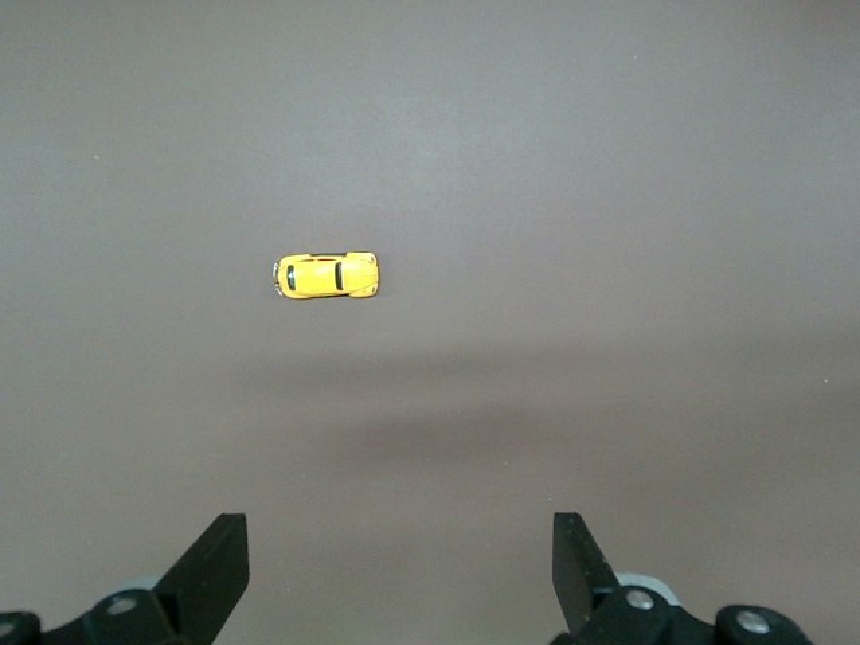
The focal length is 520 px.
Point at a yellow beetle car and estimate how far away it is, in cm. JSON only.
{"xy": [303, 276], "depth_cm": 53.7}
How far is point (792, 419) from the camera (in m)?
0.607
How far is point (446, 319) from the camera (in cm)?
58.0
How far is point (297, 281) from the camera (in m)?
0.539
